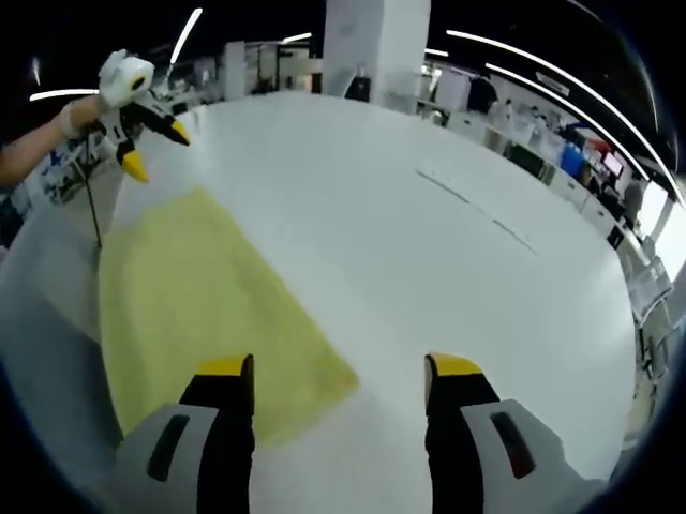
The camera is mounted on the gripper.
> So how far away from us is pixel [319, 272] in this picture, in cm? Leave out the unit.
22.8
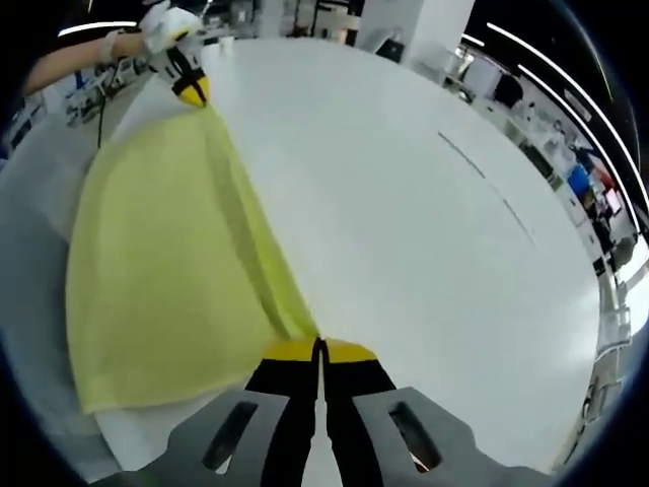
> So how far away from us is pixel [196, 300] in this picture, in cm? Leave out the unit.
11.9
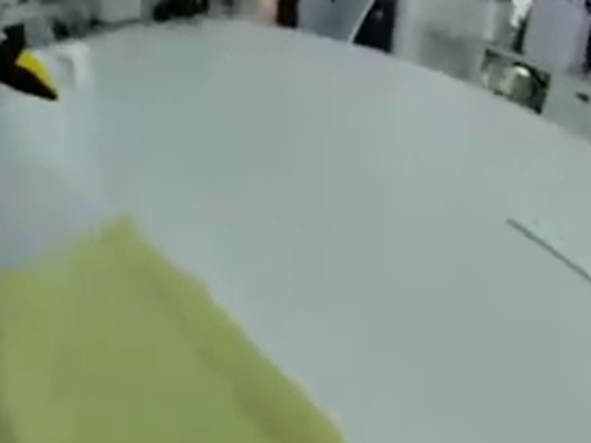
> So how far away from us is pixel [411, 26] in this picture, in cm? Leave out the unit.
262.3
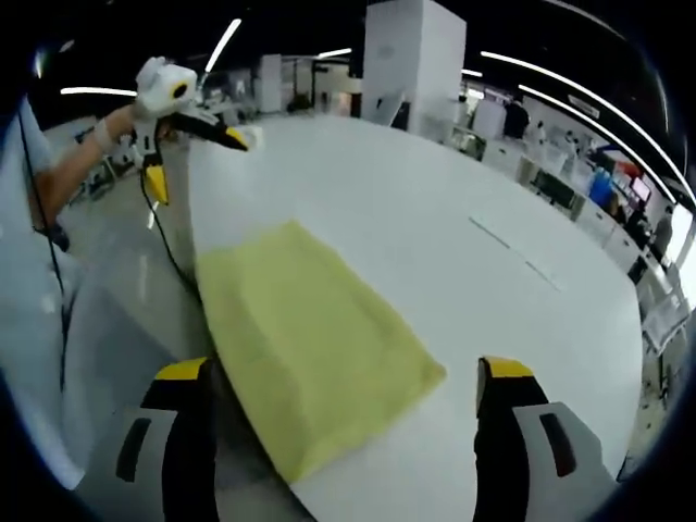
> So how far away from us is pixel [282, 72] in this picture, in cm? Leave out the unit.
391.6
